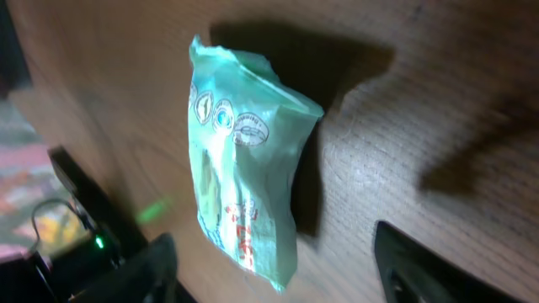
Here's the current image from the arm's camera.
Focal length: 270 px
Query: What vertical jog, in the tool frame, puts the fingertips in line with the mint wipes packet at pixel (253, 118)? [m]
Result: The gripper should go 0.04 m up.
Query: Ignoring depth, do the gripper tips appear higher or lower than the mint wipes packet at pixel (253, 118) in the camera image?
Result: In the camera image, the gripper tips appear lower than the mint wipes packet at pixel (253, 118).
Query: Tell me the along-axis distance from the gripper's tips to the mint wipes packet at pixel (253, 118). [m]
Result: Estimated 0.03 m.
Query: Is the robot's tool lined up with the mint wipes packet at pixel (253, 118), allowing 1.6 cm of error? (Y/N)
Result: N.
